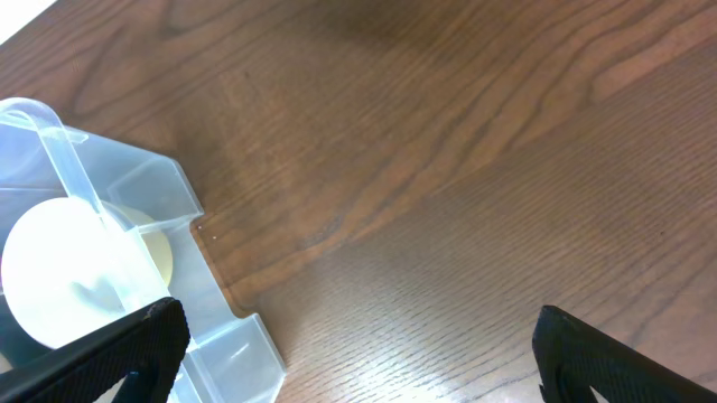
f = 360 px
In gripper-forward terms, how far away is the container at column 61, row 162 from the tips, in millimeters?
Answer: 125
I need to line up with the container. How far sideways, in millimeters?
Answer: left: 171
